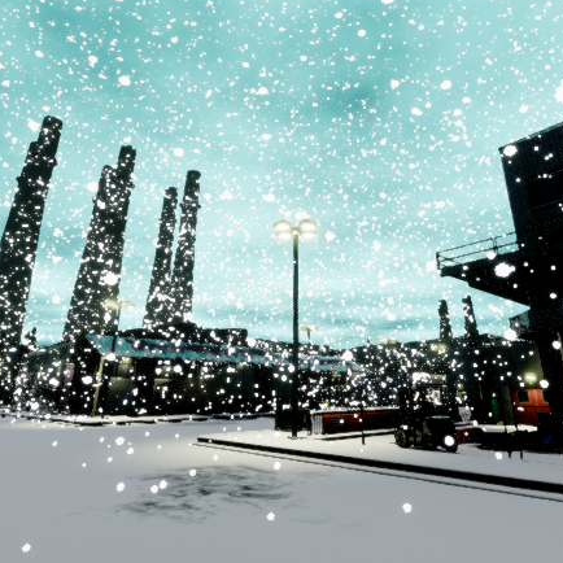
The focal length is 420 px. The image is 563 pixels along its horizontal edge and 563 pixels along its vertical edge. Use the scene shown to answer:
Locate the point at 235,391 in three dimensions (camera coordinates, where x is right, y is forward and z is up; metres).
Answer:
(-3.87, 38.61, -9.51)

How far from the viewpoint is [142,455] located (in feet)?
54.2

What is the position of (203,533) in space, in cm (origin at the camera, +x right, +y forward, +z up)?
(-120, 722, -397)

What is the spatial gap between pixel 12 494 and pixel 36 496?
26.5 inches

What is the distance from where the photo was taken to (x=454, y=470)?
35.3 feet

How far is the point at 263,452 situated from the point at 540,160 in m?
19.7

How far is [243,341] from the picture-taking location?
5901cm

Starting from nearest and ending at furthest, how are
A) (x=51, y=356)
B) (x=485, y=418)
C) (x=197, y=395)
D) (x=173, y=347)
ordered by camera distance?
(x=485, y=418), (x=197, y=395), (x=173, y=347), (x=51, y=356)

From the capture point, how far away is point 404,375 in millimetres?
78328

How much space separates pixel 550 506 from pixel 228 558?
20.8ft

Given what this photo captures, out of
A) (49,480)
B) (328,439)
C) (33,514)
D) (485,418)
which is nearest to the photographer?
(33,514)

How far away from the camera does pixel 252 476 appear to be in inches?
472

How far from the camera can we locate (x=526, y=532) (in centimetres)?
679

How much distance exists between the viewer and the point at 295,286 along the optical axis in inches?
818

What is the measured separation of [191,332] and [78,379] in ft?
44.2

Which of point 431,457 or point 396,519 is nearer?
point 396,519

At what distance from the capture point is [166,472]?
12.9 meters

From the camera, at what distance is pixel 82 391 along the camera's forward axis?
45632mm

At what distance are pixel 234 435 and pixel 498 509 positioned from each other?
14777 mm

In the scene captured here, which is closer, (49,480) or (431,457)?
(49,480)

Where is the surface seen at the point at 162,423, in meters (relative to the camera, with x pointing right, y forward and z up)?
(-9.21, 35.23, -11.04)

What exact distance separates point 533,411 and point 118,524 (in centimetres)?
2711
